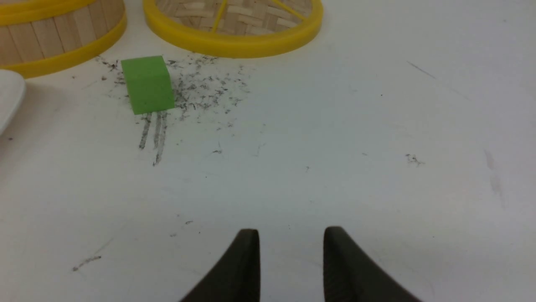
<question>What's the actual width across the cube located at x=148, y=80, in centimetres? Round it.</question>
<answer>4 cm.</answer>
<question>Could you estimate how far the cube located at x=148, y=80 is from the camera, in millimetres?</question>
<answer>314 mm.</answer>
